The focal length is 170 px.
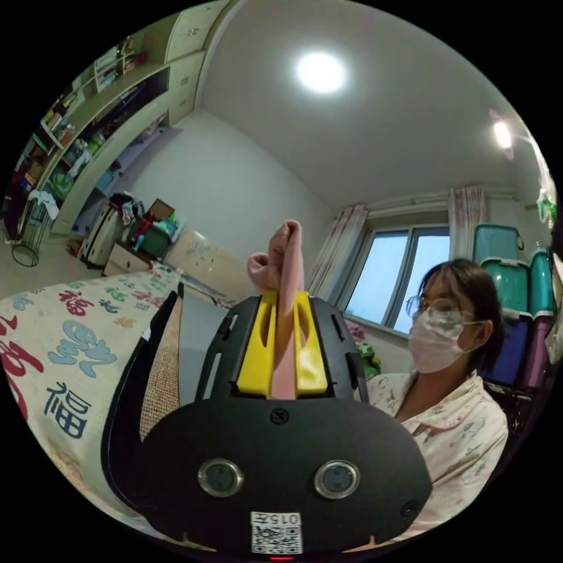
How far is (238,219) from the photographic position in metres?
2.671

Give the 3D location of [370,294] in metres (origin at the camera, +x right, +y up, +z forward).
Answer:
(1.365, -0.120, 2.372)

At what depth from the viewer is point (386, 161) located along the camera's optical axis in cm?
176.6

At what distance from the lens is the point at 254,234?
2837mm

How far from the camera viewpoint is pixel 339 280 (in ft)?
8.729

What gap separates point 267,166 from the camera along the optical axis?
9.004 feet

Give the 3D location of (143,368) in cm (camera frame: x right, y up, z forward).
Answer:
(-34.9, -20.4, 29.4)

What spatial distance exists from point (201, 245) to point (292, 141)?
95.81 inches

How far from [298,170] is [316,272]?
2140mm

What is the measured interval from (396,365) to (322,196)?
3.401 m

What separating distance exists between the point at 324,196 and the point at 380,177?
1.363m

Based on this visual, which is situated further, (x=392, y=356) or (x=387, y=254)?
(x=387, y=254)

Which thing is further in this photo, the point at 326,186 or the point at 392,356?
the point at 326,186

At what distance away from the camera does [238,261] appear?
2735 mm

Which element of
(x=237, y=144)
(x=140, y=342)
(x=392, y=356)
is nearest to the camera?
(x=140, y=342)

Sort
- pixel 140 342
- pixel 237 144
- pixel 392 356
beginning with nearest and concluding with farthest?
pixel 140 342, pixel 392 356, pixel 237 144

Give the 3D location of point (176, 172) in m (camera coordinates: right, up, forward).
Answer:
(-1.780, 1.921, 2.008)

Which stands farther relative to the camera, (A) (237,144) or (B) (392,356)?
(A) (237,144)

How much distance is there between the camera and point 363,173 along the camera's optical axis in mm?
2221

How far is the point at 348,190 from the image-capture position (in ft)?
9.040

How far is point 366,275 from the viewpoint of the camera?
8.466 ft

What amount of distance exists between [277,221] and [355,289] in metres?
1.886

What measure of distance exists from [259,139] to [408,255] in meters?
3.403
